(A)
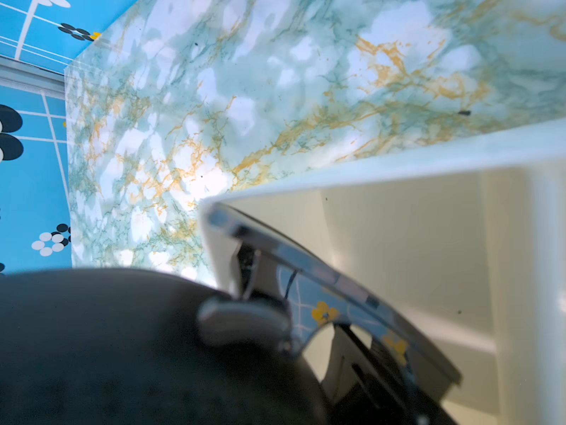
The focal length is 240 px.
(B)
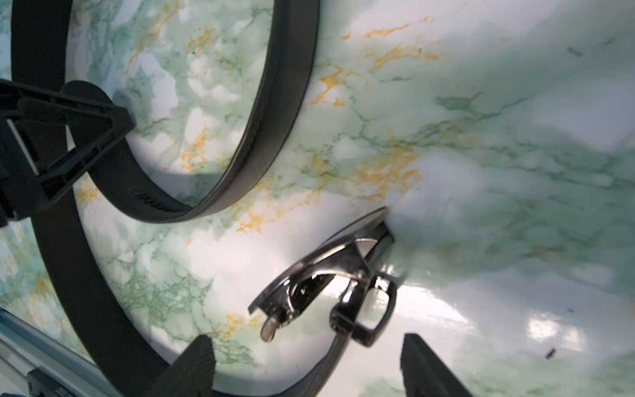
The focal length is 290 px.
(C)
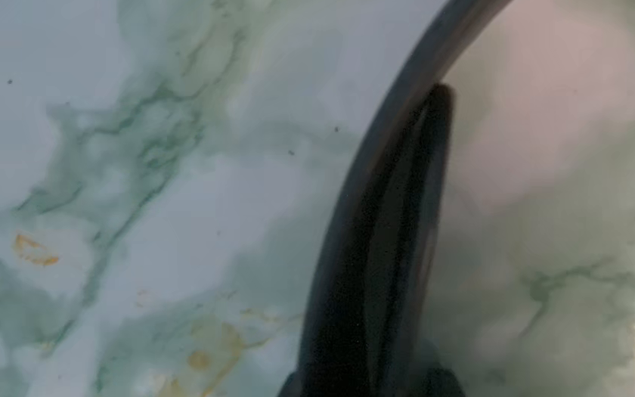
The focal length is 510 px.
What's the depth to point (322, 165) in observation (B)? ~14.5 cm.
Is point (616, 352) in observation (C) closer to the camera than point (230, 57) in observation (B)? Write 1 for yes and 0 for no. 1
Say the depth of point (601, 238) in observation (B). ~10.7 cm.
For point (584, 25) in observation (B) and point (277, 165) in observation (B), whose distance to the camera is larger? Point (277, 165) in observation (B).
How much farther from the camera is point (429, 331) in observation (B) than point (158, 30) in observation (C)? 3.7 cm.
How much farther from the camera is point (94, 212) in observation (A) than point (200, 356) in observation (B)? 32.7 cm.
